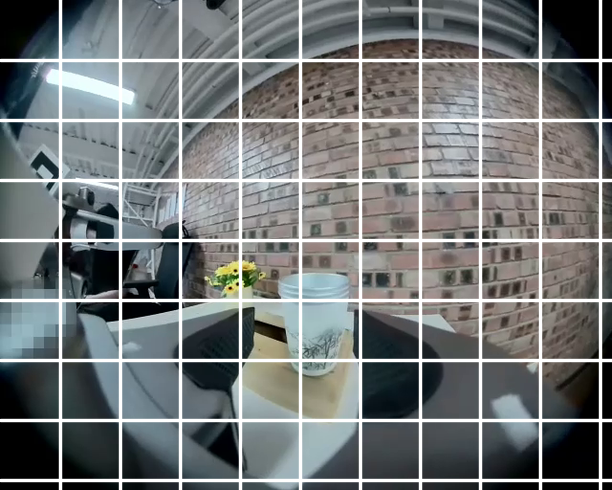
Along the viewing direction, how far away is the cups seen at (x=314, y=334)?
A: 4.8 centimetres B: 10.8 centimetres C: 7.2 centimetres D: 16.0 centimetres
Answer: B
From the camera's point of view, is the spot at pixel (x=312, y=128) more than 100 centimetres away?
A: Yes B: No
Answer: B
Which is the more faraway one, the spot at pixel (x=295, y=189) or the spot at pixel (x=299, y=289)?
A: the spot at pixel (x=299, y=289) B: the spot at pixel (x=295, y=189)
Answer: B
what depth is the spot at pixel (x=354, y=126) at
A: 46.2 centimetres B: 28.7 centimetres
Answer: A
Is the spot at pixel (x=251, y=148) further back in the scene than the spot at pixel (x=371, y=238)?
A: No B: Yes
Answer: B
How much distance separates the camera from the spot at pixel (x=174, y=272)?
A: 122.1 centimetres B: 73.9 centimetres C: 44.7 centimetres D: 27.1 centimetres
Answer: B
